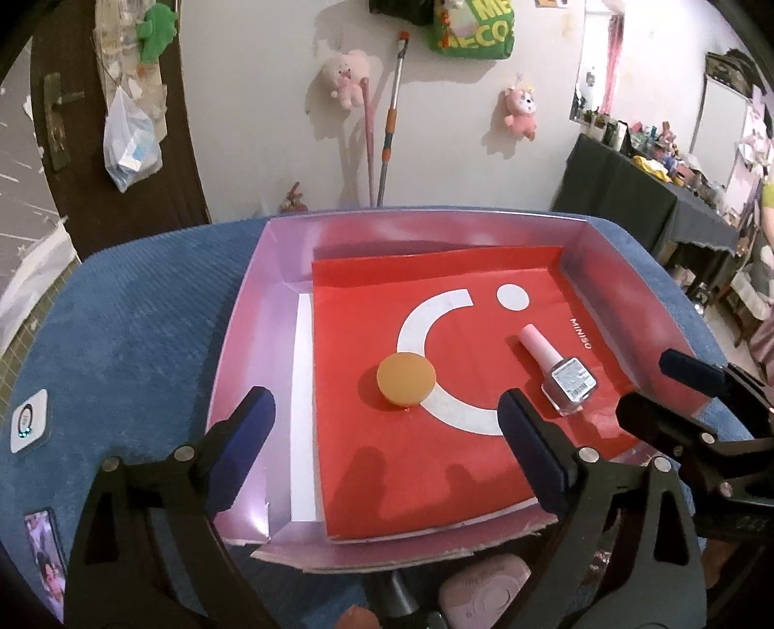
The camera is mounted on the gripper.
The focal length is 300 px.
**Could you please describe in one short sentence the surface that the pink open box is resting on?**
The box is resting on a surface covered in blue, denim-like fabric.

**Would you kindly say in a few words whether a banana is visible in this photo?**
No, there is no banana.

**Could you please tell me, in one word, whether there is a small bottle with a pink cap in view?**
Yes

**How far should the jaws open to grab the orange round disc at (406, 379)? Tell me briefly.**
It's about 0.037 m across.

